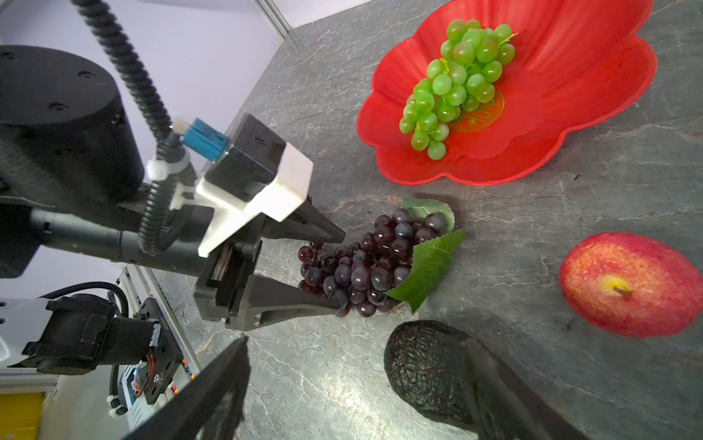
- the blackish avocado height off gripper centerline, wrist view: down: 7.0 cm
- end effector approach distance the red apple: 3.7 cm
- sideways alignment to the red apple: right: 14.9 cm
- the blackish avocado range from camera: 15.8 cm
